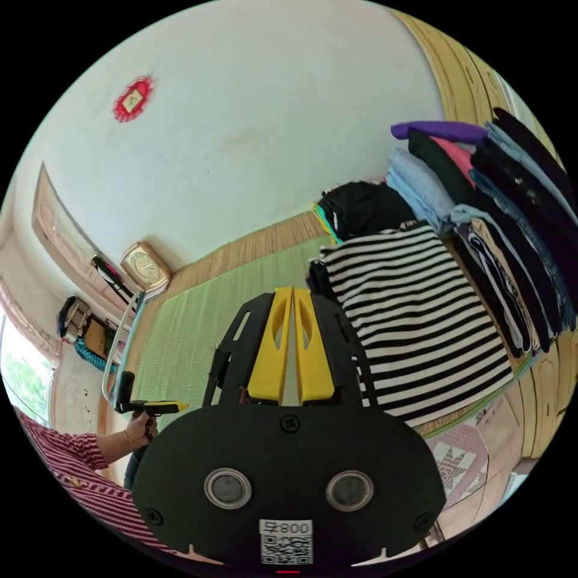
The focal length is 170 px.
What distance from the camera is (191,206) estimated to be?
36.99 inches

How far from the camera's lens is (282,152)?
77.2 centimetres

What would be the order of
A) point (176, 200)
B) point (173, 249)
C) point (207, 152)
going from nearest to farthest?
point (207, 152)
point (176, 200)
point (173, 249)

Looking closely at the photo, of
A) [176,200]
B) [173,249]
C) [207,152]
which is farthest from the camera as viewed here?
[173,249]

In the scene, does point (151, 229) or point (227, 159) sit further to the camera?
point (151, 229)

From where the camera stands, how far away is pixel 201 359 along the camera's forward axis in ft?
2.223

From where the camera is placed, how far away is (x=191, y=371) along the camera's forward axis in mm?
659

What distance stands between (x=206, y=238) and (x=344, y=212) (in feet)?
3.243

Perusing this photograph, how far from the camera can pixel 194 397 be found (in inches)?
22.49

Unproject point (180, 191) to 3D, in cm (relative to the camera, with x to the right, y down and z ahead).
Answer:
(-71.5, -66.4, 84.7)

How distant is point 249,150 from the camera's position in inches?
29.30

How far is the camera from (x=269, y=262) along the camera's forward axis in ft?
2.921

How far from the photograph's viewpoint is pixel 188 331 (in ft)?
2.708

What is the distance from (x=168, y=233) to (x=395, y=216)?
4.809ft

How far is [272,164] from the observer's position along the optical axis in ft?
2.689

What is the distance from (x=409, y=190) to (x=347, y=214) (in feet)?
1.167

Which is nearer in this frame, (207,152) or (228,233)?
(207,152)

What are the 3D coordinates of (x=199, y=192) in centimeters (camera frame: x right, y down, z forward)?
(-58.4, -64.6, 88.3)

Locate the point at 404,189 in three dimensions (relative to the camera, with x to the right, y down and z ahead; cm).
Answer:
(55.5, -50.6, 61.4)

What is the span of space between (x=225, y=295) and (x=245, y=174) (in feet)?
2.399

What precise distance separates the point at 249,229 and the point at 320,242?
0.564m

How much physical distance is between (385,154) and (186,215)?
1.395m
